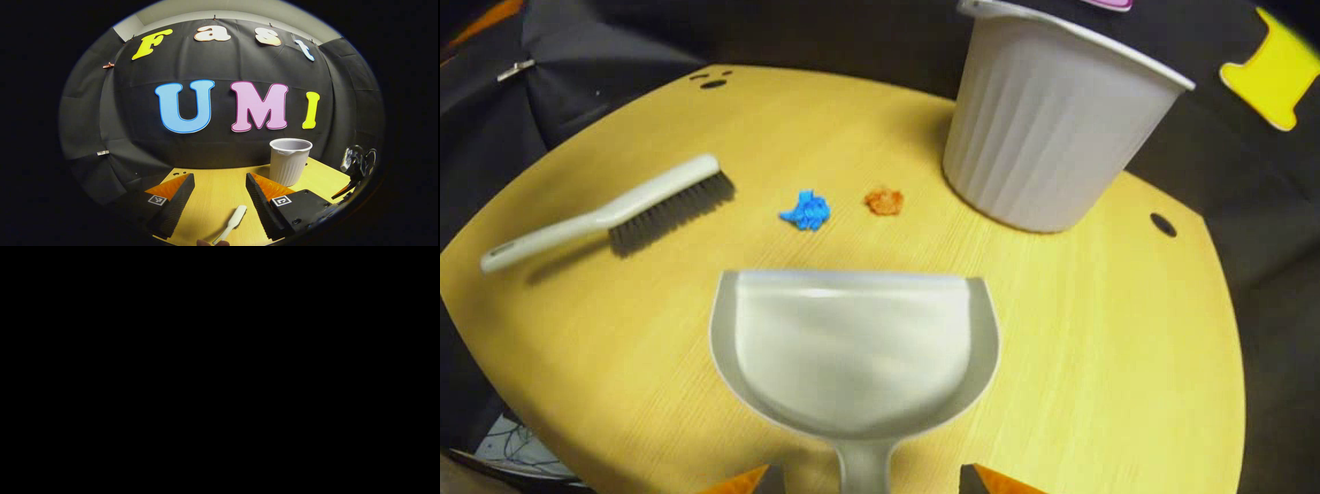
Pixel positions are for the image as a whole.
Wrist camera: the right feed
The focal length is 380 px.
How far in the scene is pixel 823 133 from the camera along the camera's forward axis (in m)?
0.490

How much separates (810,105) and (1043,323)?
497 mm

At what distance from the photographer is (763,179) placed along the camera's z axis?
0.409 m

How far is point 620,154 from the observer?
446mm

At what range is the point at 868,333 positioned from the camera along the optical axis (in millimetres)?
268

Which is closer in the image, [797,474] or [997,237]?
[797,474]

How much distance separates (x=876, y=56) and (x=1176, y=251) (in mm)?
600

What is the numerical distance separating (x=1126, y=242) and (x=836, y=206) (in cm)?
35.8

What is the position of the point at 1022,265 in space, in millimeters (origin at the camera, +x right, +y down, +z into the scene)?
(142, 17, 351)

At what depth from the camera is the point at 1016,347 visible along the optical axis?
0.282 meters

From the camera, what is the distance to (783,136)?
48.2cm

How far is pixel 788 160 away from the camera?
1.431 feet

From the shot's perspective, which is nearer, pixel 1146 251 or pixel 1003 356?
pixel 1003 356

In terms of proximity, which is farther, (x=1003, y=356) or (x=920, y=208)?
(x=920, y=208)

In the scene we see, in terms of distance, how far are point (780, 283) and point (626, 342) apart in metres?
0.147

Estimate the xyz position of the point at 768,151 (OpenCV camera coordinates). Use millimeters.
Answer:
(-139, -143, 449)

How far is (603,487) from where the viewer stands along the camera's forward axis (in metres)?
0.156
